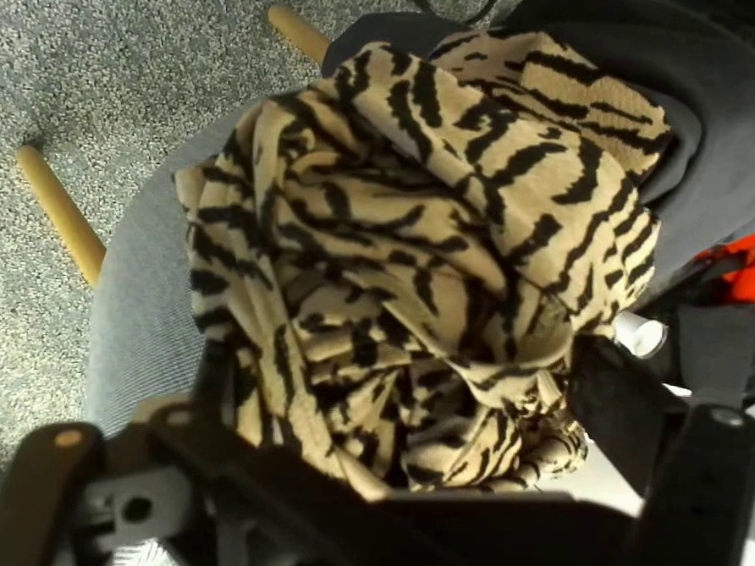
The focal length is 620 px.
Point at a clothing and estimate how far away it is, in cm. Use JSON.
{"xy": [423, 231], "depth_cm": 14.7}
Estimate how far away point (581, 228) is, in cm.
14.9
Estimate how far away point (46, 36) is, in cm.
81.5
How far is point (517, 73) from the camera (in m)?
0.207
